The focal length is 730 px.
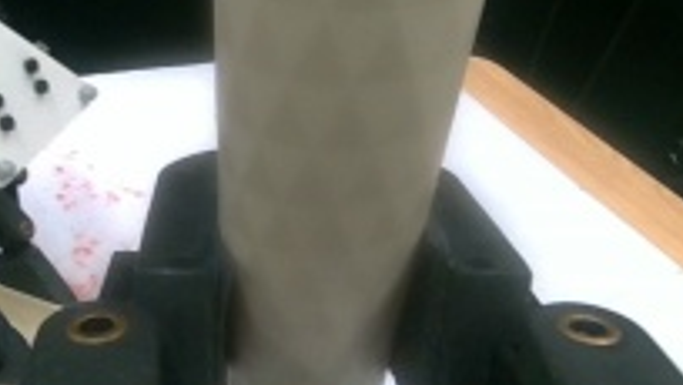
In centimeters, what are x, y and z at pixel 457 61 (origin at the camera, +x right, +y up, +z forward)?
(1.1, 1.2, 7.0)

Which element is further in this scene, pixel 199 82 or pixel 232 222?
pixel 199 82

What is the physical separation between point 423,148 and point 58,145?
1.189 ft

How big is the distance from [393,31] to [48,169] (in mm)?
353

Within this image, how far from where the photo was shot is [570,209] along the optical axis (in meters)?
0.464

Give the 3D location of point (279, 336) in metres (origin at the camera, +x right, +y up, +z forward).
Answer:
(-0.008, -0.017, 0.087)

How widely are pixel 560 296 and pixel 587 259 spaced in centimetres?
4.3

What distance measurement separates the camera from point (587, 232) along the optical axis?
0.449 m

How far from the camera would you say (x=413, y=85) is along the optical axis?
0.068m

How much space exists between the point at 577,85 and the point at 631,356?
1612mm

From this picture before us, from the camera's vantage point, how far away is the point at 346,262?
79 mm

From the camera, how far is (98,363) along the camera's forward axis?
0.209 feet

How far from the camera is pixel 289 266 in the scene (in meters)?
0.079

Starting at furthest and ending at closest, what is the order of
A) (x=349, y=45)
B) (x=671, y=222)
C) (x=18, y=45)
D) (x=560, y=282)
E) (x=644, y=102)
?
(x=644, y=102), (x=671, y=222), (x=560, y=282), (x=18, y=45), (x=349, y=45)

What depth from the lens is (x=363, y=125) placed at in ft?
0.224

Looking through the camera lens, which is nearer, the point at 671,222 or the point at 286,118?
the point at 286,118

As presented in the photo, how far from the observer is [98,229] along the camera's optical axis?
0.349 meters

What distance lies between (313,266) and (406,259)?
0.039 feet

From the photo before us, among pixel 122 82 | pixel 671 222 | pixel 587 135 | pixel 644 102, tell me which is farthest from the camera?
pixel 644 102

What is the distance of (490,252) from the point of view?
83 mm

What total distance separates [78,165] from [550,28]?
1.264 meters

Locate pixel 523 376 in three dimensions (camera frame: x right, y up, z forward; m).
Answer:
(0.018, -0.018, 0.075)
